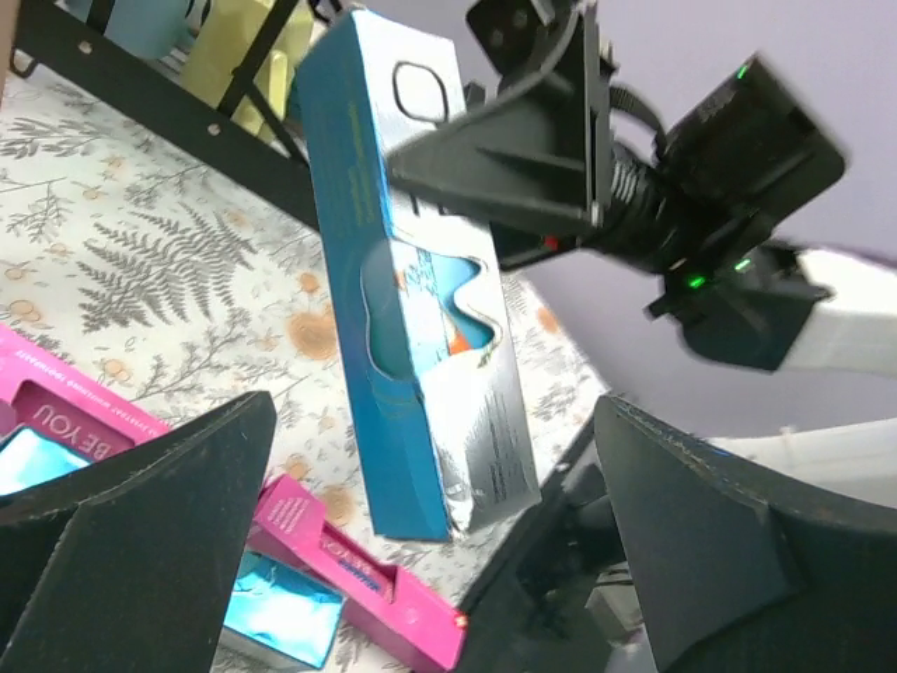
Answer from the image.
Q1. Where is the carton at (422, 323) left-right relative to the gripper fingers, and how far? Use cm.
A1. left by 0.4 centimetres

Q2. Please report the distance between the lens and the carton at (422, 323).
[1] 9.9 centimetres
[2] 19.1 centimetres
A2. 2

